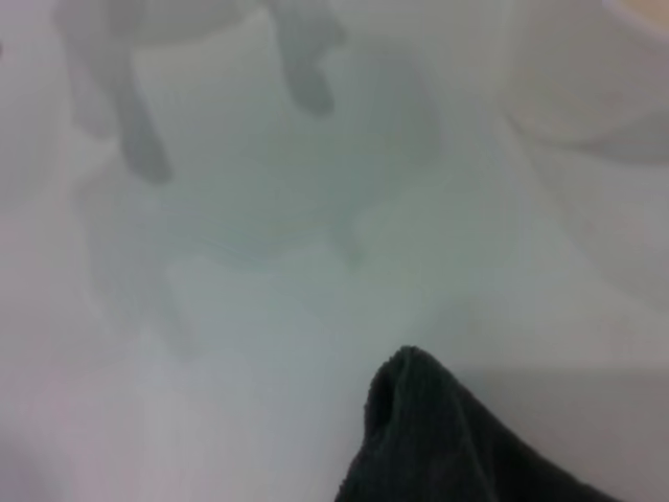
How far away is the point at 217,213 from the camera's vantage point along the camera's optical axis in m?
0.221

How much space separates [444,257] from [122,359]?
114mm

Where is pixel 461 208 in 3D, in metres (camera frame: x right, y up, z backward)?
(0.044, 0.016, -0.230)

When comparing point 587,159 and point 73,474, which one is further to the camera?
point 587,159

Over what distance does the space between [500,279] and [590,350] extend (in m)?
0.039

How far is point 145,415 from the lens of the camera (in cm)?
20.4

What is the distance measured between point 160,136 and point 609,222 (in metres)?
0.165

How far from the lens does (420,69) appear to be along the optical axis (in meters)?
0.242

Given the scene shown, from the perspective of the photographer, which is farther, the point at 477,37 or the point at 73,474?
the point at 477,37

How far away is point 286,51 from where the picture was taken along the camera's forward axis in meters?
0.238

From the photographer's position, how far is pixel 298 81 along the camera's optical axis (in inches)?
9.27

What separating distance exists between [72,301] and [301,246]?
77 millimetres

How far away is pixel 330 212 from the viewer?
0.738 feet

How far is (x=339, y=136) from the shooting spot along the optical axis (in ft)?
0.761

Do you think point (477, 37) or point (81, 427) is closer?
point (81, 427)

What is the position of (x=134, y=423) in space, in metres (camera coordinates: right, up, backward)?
(-0.066, -0.054, -0.203)

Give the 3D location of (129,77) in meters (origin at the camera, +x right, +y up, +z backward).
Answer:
(-0.076, 0.063, -0.229)

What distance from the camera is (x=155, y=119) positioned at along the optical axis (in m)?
0.226

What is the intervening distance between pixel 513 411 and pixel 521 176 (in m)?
0.085

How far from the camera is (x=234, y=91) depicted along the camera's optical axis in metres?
0.232
